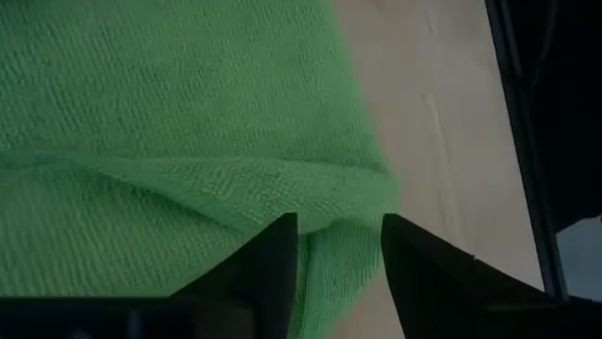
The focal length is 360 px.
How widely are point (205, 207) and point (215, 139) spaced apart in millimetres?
30

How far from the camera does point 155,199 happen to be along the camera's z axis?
0.129 m

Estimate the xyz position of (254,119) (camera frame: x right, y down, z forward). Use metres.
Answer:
(-0.019, -0.021, 0.153)

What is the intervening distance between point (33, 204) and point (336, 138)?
11.7 cm

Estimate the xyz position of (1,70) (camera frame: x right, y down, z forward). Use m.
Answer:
(-0.098, -0.032, 0.119)

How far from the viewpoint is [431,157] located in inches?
7.52

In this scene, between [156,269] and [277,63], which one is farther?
[277,63]

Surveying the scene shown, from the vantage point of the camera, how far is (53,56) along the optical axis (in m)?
0.125

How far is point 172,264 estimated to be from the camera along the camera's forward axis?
0.126 m

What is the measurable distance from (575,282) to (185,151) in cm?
26.0

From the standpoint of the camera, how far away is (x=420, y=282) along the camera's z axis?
0.248 feet

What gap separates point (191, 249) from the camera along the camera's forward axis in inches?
5.09

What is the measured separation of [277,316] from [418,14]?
188mm

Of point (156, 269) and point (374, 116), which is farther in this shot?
point (374, 116)

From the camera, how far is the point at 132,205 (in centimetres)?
12.6

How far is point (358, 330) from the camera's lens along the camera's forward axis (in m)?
0.162

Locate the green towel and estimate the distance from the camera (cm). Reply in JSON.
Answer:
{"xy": [338, 215], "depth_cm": 14.7}

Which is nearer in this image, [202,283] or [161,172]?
[202,283]
